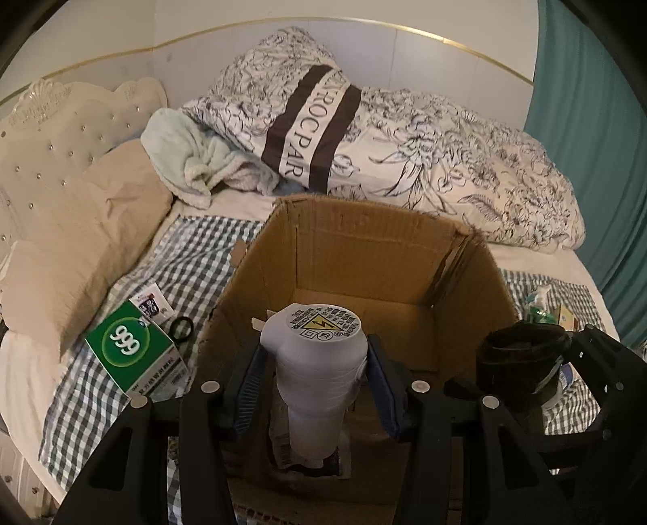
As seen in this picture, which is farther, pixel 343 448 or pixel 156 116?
pixel 156 116

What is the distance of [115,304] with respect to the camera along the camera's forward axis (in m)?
0.283

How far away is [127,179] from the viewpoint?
1.255ft

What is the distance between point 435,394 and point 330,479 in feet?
0.649

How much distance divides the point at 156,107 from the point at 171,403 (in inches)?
62.01

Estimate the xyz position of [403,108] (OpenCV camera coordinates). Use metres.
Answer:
(0.223, -0.419, 0.488)

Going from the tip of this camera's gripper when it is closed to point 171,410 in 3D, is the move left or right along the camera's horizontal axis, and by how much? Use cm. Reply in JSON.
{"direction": "left", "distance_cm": 4.8}

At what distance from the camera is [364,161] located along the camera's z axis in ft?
1.327

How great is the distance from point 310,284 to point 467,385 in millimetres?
262

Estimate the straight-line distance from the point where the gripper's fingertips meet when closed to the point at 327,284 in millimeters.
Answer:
211

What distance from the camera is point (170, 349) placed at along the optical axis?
0.684 feet

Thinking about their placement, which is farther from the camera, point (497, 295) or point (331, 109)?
point (331, 109)

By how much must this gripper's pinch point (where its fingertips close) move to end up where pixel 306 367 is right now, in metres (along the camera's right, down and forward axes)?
(-0.002, 0.000, -0.038)

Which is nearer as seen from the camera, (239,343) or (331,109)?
(239,343)

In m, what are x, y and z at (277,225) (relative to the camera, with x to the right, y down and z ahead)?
(-0.035, -0.050, 0.237)

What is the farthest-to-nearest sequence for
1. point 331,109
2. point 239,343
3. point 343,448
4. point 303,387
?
point 331,109 > point 343,448 > point 239,343 > point 303,387

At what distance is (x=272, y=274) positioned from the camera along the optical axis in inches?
9.85

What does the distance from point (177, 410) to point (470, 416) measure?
97 mm

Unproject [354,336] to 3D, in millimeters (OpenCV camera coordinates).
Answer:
(16, 24, 98)

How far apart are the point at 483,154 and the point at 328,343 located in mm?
693

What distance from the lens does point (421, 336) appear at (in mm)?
306

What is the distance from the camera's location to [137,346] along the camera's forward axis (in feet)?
0.638

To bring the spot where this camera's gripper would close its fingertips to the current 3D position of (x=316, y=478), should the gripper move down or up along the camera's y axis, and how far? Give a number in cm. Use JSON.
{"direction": "down", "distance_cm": 16.1}

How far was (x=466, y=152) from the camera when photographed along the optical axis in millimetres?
429

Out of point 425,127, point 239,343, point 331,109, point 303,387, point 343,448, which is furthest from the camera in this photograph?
point 425,127

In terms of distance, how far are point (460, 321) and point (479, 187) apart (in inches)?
13.66

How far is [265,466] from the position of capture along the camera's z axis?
190 mm
